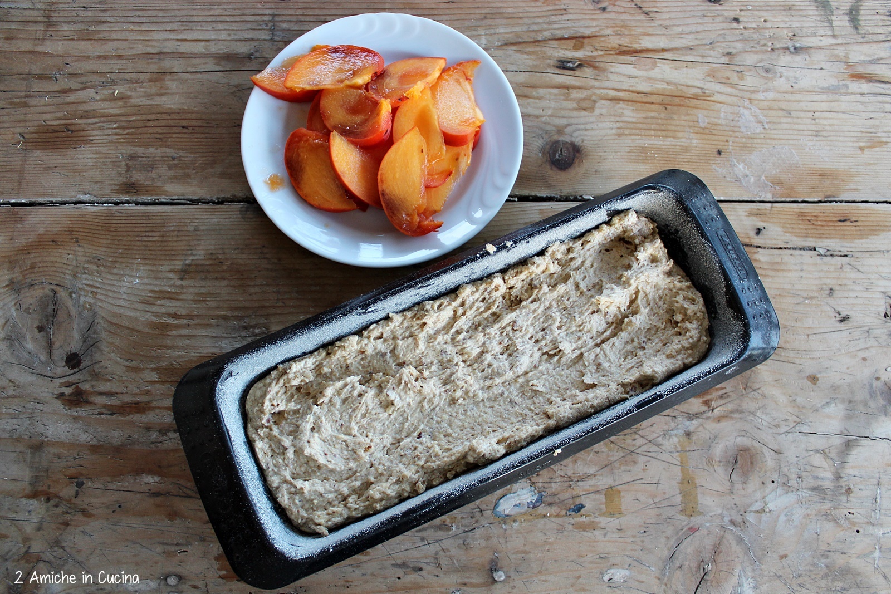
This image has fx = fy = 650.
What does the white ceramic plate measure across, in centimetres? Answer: 16.3
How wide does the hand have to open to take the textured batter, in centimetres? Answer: 8.6
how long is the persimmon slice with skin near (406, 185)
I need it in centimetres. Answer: 5.5
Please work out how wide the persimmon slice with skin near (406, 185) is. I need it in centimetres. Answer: 2.5
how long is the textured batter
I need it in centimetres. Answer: 23.7
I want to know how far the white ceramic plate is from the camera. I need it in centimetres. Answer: 39.0
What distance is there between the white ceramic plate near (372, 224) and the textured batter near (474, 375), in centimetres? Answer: 11.6
